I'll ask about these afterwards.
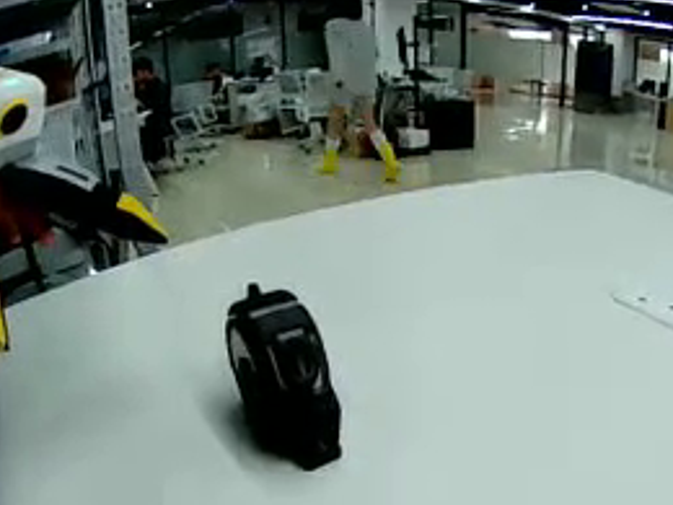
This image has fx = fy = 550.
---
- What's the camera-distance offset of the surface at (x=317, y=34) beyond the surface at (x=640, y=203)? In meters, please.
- around 5.29 m
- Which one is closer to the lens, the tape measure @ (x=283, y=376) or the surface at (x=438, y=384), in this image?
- the tape measure @ (x=283, y=376)
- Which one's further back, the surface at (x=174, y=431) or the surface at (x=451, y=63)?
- the surface at (x=451, y=63)
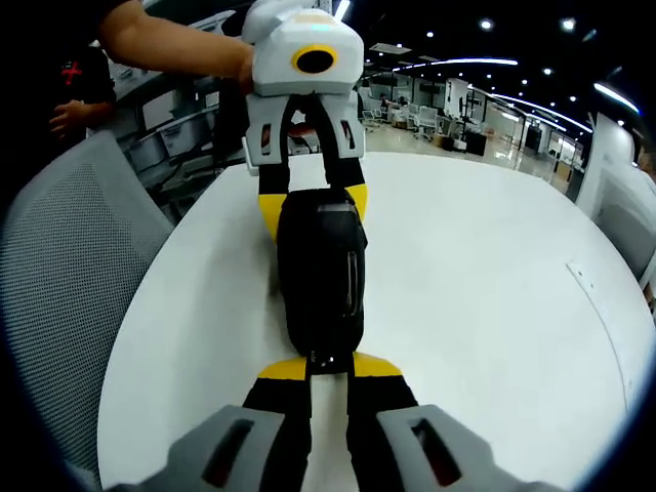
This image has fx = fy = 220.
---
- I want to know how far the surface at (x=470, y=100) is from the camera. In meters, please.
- around 3.68 m
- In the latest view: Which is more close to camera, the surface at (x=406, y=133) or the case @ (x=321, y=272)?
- the case @ (x=321, y=272)
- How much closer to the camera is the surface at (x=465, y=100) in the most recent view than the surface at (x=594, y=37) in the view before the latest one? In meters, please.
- 2.12 m
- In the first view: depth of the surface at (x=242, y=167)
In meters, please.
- around 4.84 m
